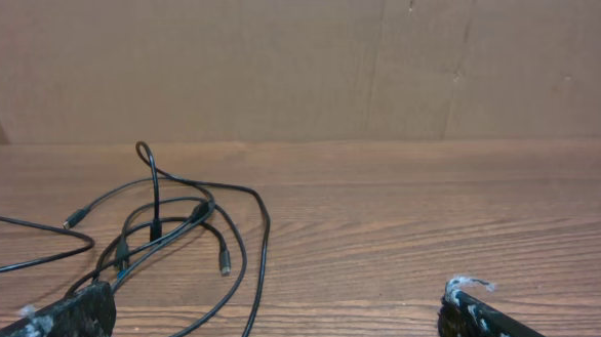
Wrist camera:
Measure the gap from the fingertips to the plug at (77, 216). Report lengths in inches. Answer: The plug at (77, 216) is 15.8 in away.
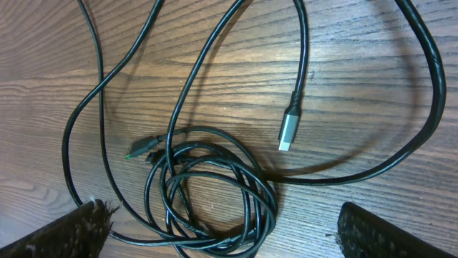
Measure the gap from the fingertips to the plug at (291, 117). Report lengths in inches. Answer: The plug at (291, 117) is 3.4 in away.
